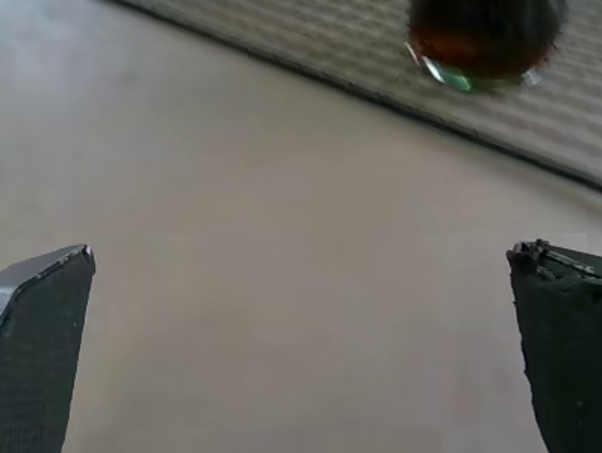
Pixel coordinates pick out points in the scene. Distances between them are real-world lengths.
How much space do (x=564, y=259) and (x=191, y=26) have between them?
204mm

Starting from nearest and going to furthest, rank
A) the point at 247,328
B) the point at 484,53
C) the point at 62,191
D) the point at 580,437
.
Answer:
the point at 580,437
the point at 247,328
the point at 62,191
the point at 484,53

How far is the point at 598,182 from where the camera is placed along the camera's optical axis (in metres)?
0.185

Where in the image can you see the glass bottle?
(487, 23)

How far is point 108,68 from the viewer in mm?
230

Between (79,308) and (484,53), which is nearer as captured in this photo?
(79,308)

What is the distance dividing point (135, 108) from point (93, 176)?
40 millimetres

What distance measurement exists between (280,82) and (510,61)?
0.082 meters

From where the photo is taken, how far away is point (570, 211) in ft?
0.582

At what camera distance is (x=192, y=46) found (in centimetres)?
24.4

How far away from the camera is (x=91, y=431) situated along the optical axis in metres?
0.110

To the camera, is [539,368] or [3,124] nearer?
[539,368]

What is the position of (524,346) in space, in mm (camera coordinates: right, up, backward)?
(35, -19, -99)

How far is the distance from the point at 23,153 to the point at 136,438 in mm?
118

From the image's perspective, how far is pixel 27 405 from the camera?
0.233 ft

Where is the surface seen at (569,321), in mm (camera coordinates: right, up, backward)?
(37, -13, -86)

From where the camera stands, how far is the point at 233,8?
260 millimetres

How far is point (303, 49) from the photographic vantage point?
238 mm
